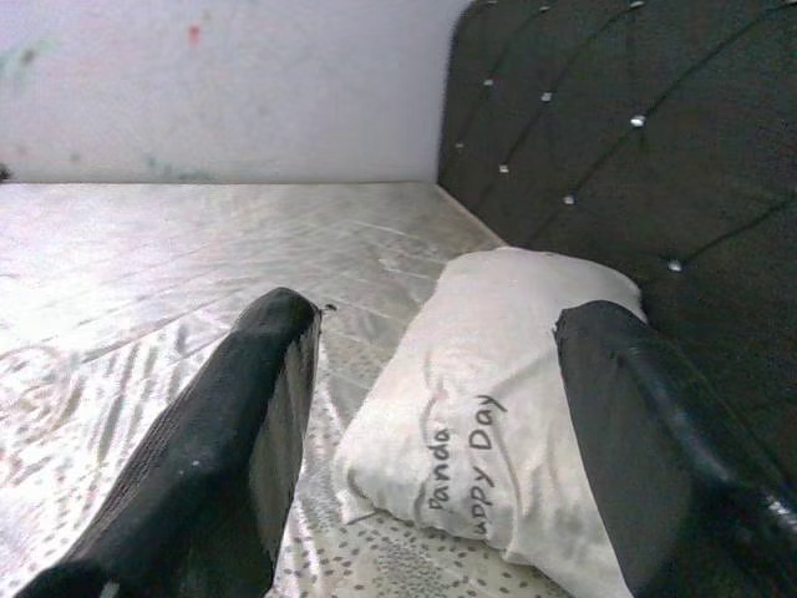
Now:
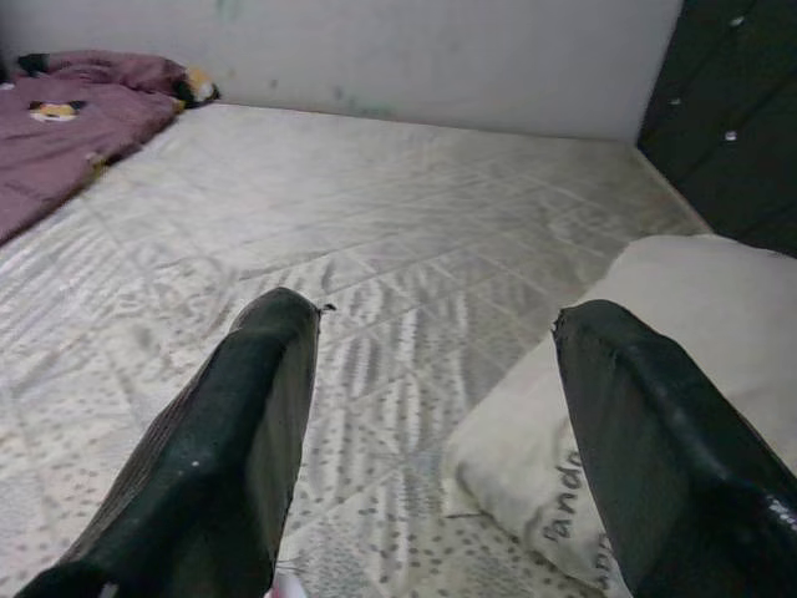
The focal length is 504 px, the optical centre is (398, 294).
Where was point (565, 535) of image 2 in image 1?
[446, 499]
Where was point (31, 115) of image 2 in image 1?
out of view
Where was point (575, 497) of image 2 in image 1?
[447, 466]
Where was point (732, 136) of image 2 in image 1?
[505, 169]
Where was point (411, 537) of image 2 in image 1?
[320, 551]
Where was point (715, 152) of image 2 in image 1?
[496, 182]
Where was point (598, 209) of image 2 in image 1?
[417, 240]
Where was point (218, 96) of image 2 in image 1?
[7, 176]
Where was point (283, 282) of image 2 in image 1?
[134, 354]
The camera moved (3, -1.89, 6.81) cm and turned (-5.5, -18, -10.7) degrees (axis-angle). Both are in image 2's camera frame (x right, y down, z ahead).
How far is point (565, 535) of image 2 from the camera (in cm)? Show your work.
In image 1: (446, 499)
Lens distortion: small
Without the rotation = (446, 499) rotated by (5.5, 18, 10.7) degrees = (573, 477)
Parallax in y = 477 - 535 = -58 px
Pixels from centre = 477 - 294 = 183 px
Depth = (focal length × move down - pixels from centre × move ahead) / parallax = (504 × (-1.89) - 183 × 6.81) / (-58) = (-952.56 - 1246.23) / (-58) = -2198.79 / (-58) = 37.9 cm
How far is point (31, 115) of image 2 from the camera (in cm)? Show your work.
In image 1: out of view, so can't triangulate
Estimated depth ≈ 114.5 cm
